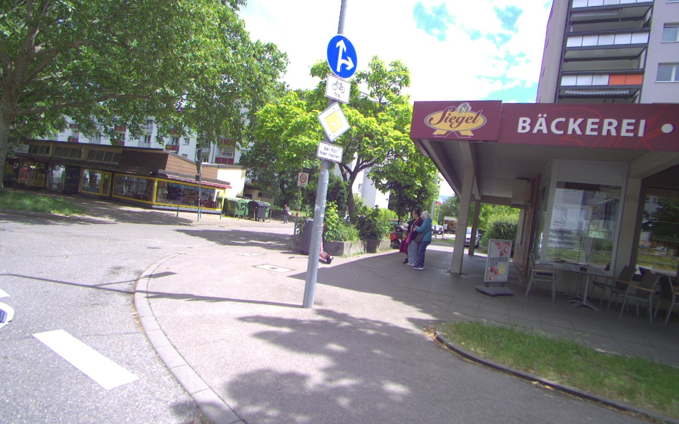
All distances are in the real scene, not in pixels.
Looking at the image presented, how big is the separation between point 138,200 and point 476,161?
22556mm

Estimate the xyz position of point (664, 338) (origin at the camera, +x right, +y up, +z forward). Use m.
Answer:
(5.42, -1.88, 5.84)

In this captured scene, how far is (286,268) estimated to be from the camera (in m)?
8.50

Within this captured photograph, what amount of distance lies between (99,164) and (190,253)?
2091cm

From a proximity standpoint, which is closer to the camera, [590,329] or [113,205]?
[590,329]

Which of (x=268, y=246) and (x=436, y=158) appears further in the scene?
(x=268, y=246)

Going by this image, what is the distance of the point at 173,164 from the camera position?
24.3 m

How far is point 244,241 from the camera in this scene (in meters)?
14.0

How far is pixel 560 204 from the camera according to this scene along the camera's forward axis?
10554mm

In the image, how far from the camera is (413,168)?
1448 cm

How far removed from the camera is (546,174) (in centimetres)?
1017

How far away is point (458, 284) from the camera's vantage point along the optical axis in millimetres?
8257

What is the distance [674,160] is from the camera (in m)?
6.28

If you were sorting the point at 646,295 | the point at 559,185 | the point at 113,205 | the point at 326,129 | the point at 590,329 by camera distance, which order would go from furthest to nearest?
the point at 113,205
the point at 559,185
the point at 646,295
the point at 590,329
the point at 326,129

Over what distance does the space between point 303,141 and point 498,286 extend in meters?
7.54

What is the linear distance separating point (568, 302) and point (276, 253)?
303 inches

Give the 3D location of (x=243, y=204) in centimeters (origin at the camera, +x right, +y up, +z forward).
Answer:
(-758, 126, 2700)

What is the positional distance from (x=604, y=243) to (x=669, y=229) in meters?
2.75

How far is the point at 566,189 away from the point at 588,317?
16.9 ft

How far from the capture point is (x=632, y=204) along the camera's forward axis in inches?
318

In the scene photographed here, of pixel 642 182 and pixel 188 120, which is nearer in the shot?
pixel 642 182

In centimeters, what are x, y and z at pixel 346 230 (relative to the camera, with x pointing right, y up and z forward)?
(17, -29, 1137)

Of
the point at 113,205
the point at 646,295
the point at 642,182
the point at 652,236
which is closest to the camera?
the point at 646,295
